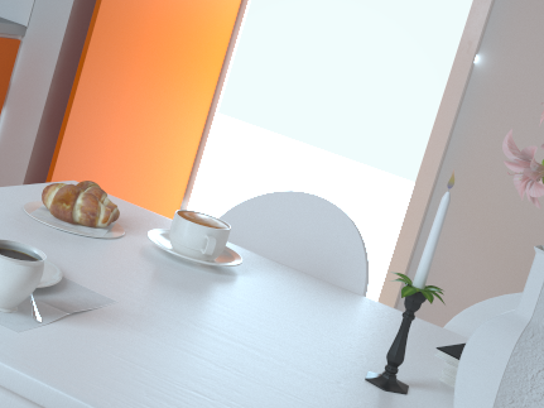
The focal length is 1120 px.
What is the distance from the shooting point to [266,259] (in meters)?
1.95

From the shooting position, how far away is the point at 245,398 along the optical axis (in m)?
1.29

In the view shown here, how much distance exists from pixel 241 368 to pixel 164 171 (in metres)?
2.91

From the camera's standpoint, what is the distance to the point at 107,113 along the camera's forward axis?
3.79 meters

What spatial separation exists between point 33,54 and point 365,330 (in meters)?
2.27

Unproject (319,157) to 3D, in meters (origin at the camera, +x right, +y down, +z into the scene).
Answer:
(0.74, -0.72, 17.25)

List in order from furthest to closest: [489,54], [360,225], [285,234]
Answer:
[360,225] → [489,54] → [285,234]

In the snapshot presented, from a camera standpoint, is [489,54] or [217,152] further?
[217,152]

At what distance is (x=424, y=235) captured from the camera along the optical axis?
415 centimetres

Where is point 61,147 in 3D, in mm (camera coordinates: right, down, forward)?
(-685, -185, 3626)

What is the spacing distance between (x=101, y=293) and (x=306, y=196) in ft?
2.37

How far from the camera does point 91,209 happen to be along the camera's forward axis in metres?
1.77

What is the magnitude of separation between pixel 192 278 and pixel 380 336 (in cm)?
29

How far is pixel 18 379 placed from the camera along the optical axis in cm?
117

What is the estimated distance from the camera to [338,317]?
1726 millimetres

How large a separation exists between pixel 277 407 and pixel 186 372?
0.11m

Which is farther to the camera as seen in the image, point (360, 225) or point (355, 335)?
point (360, 225)

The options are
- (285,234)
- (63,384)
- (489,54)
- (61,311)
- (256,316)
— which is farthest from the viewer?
(489,54)

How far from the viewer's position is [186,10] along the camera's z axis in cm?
398

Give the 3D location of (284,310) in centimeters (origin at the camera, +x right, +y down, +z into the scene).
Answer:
(2, 16, 168)

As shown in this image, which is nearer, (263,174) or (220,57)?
(220,57)

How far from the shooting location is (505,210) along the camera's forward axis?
4031 millimetres

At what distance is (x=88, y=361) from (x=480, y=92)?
118 inches
